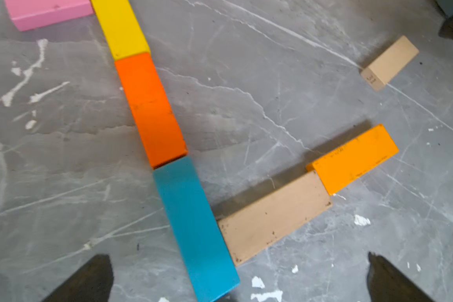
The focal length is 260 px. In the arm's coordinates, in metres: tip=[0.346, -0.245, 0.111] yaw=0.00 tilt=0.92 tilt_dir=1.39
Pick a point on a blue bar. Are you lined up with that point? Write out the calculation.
Blue bar: at (210, 264)
Where the gripper would land if lowered straight down: (204, 261)
Gap right in the image ≈ 0.004 m
Gap up in the image ≈ -0.002 m
Image right, in the arm's axes = (cos(yaw), sin(yaw)) = (cos(0.00), sin(0.00)) = (1.000, 0.000)
Image up, in the arm's axes = (-sin(yaw), cos(yaw)) = (0.000, 1.000)
Move = gap right × image right + gap up × image up = 0.004 × (1.000, 0.000) + (-0.002) × (0.000, 1.000) = (0.004, -0.002) m
Target = tip + move = (0.346, -0.245) + (0.004, -0.002) = (0.350, -0.247) m
Distance to move = √(0.004² + (-0.002)²) = 0.004 m
Lined up (within 0.02 m)? 0.004 < 0.02, so yes
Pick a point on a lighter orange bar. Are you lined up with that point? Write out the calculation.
Lighter orange bar: at (345, 163)
Where the gripper would land if lowered straight down: (204, 261)
Gap right in the image ≈ 0.118 m
Gap up in the image ≈ 0.068 m
Image right, in the arm's axes = (cos(yaw), sin(yaw)) = (cos(0.00), sin(0.00)) = (1.000, 0.000)
Image up, in the arm's axes = (-sin(yaw), cos(yaw)) = (0.000, 1.000)
Move = gap right × image right + gap up × image up = 0.118 × (1.000, 0.000) + 0.068 × (0.000, 1.000) = (0.118, 0.068) m
Target = tip + move = (0.346, -0.245) + (0.118, 0.068) = (0.464, -0.177) m
Distance to move = √(0.118² + 0.068²) = 0.136 m
Lined up (within 0.02 m)? 0.136 ≥ 0.02, so no
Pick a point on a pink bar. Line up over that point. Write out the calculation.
Pink bar: at (47, 4)
Where the gripper would land if lowered straight down: (204, 261)
Gap right in the image ≈ -0.138 m
Gap up in the image ≈ 0.181 m
Image right, in the arm's axes = (cos(yaw), sin(yaw)) = (cos(0.00), sin(0.00)) = (1.000, 0.000)
Image up, in the arm's axes = (-sin(yaw), cos(yaw)) = (0.000, 1.000)
Move = gap right × image right + gap up × image up = -0.138 × (1.000, 0.000) + 0.181 × (0.000, 1.000) = (-0.138, 0.181) m
Target = tip + move = (0.346, -0.245) + (-0.138, 0.181) = (0.208, -0.064) m
Distance to move = √((-0.138)² + 0.181²) = 0.228 m
Lined up already (within 0.02 m)? 0.228 ≥ 0.02, so no
